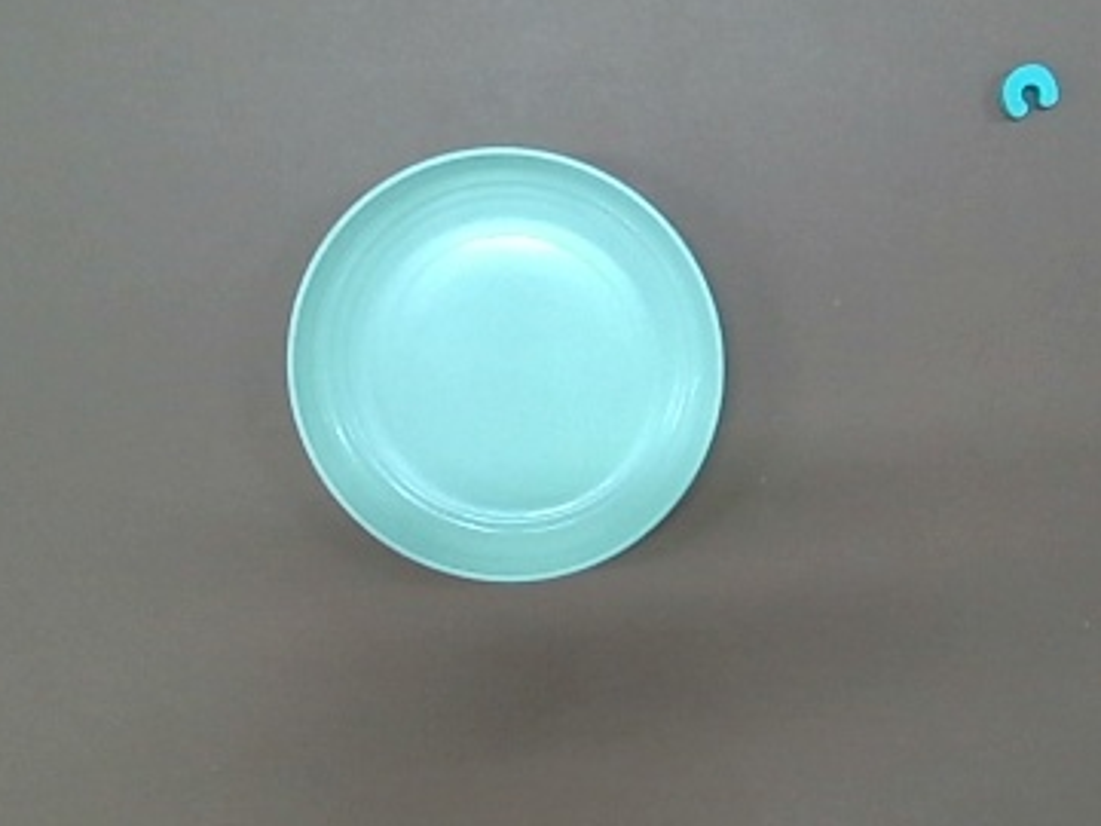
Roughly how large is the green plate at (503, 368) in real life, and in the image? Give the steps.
Physical span ~ 19.7 cm
Opposite edges: (289, 365), (726, 365)
Apparent span = 726 - 289 = 437 px
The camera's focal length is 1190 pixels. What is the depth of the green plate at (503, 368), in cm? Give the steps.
Depth = focal length * physical span / apparent span = 1190 * 19.7 / 437 = 53.6 cm
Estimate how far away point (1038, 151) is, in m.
0.547
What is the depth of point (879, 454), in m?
0.570
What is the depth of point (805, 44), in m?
0.538
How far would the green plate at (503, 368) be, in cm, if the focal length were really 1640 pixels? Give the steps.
Depth = focal length * physical span / apparent span = 1640 * 19.7 / 437 = 73.9 cm
